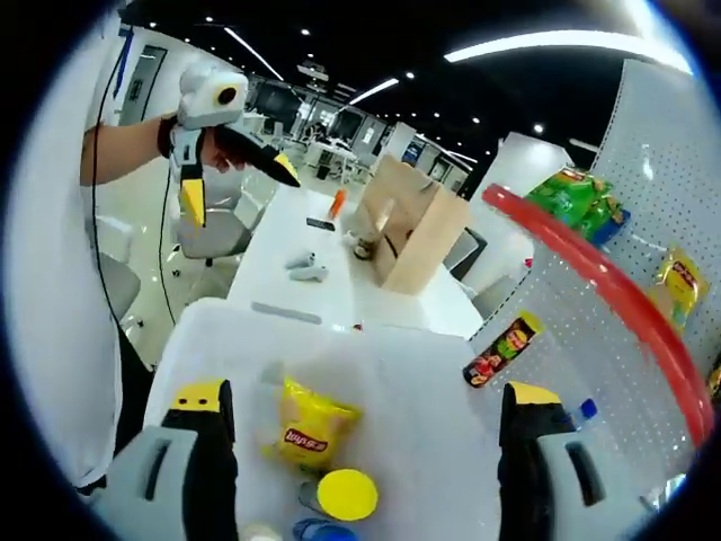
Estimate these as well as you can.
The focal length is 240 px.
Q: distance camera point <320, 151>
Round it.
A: approximately 514 cm
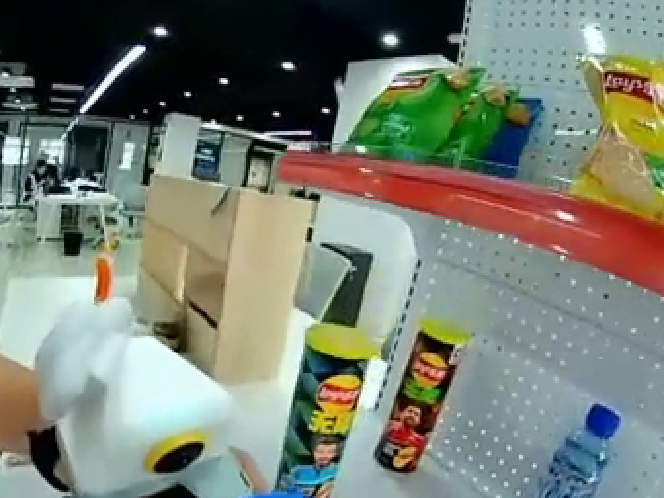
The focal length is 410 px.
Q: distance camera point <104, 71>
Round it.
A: approximately 460 cm
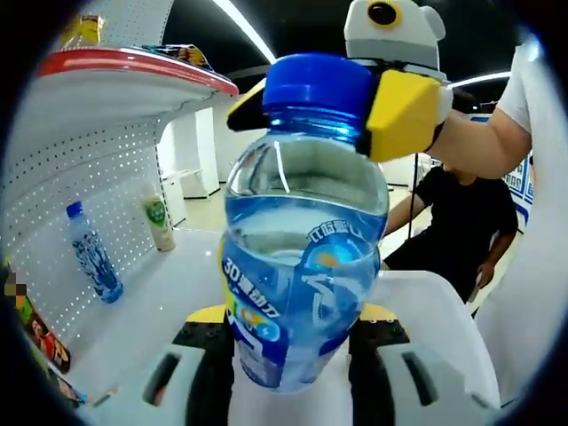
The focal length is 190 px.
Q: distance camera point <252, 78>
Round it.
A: approximately 358 cm
